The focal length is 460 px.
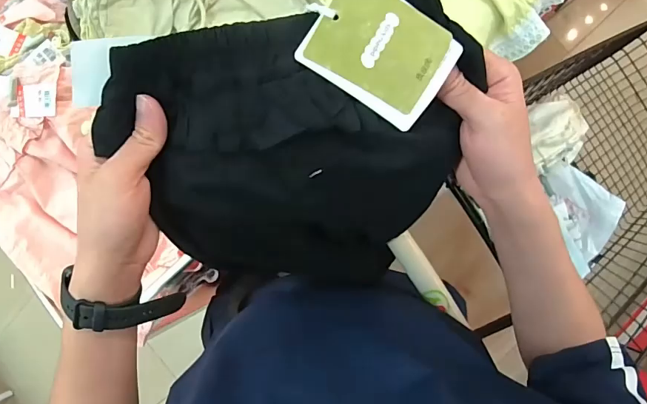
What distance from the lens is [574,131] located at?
2.939 feet

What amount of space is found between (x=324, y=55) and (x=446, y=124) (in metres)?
0.088

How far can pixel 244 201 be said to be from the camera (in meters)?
0.279

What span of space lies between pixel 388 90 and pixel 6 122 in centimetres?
56.1

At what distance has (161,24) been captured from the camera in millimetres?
617

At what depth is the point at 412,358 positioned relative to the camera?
344mm

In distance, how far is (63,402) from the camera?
0.294 meters

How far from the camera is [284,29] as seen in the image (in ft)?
0.778

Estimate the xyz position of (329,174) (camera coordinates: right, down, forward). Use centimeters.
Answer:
(0.4, -1.6, 26.6)

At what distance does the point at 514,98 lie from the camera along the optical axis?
0.871 ft

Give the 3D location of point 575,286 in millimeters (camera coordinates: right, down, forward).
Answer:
(210, 60, 330)

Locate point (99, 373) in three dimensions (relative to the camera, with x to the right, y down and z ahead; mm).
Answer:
(-169, 127, 296)

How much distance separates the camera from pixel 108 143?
252 mm

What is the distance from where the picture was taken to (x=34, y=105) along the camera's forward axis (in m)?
0.531

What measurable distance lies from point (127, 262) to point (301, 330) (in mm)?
174

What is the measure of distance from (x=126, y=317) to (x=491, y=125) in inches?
10.63
